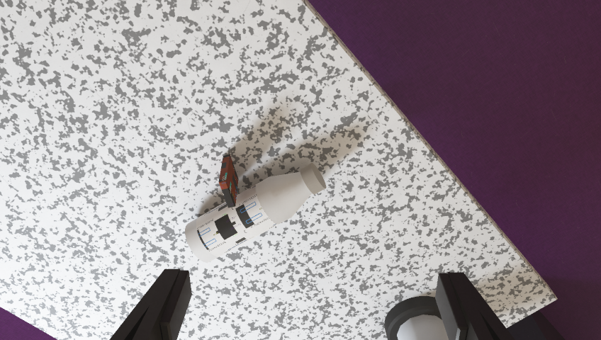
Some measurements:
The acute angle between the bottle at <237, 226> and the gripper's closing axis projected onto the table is 32 degrees.
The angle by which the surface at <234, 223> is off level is 27 degrees.
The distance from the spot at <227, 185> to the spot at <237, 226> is 2.1 in.
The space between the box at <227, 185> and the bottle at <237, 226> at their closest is 0.3 in.
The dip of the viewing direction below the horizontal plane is 60 degrees.
